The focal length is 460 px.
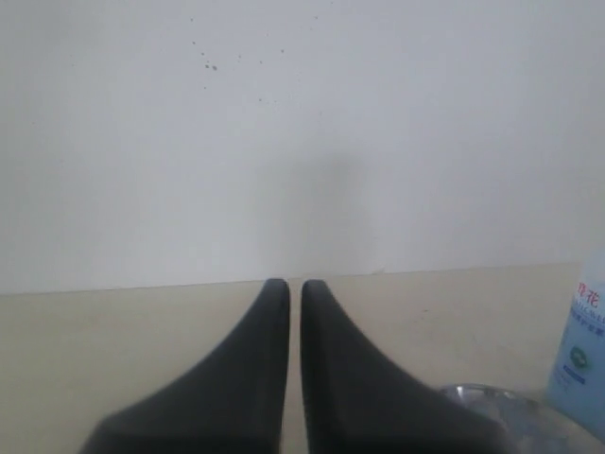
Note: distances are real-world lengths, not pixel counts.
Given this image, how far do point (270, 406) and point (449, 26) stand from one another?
686mm

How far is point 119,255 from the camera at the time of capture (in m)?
0.666

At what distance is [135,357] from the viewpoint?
54.9 centimetres

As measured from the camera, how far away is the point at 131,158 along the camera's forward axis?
2.025ft

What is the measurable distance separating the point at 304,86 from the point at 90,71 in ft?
0.882

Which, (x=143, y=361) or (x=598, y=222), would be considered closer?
(x=143, y=361)

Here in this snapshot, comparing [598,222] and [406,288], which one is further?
[598,222]

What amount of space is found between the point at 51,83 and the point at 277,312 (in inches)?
22.64

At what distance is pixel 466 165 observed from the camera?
0.756 m

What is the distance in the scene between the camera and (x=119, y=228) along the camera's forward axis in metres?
0.650

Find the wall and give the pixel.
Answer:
(302, 142)

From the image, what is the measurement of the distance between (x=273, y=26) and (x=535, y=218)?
1.884 ft

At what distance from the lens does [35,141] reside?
0.580 meters

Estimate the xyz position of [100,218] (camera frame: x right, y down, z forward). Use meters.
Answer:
(-0.272, 0.016, 0.638)

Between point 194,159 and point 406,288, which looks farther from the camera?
point 406,288

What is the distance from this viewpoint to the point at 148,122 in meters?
0.605

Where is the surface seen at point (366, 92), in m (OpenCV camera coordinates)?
(0.093, -0.162, 0.662)

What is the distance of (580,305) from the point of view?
1.533 ft
